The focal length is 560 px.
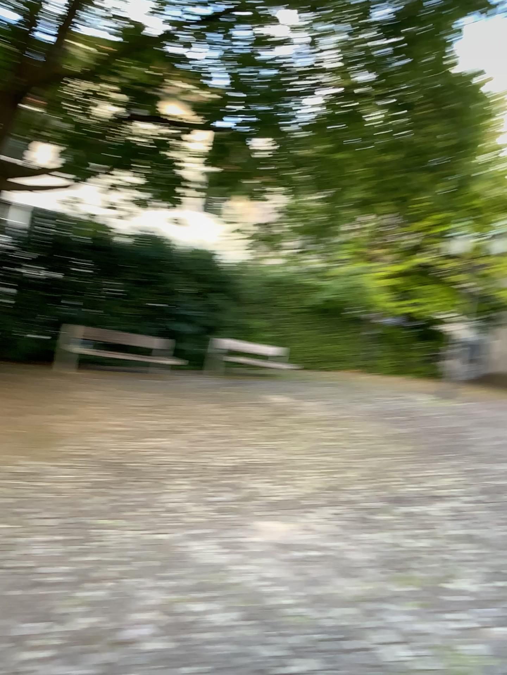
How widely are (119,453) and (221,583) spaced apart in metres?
2.20

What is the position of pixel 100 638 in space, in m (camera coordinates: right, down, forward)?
(-0.58, 1.17, 2.13)

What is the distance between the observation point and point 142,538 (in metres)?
3.09

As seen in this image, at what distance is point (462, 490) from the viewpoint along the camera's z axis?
4.78 metres

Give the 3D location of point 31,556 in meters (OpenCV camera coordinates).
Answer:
(-1.07, 1.10, 2.73)

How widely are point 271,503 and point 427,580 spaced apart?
4.03 feet

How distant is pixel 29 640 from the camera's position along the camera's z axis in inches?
80.7

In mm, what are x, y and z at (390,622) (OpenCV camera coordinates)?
(623, 1318, 2525)

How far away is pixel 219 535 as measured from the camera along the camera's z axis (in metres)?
3.26

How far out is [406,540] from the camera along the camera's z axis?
3.57m

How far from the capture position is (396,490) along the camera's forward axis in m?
4.56

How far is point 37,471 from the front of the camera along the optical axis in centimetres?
402

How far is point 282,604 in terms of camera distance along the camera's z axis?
257 cm

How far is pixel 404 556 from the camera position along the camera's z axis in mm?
3312
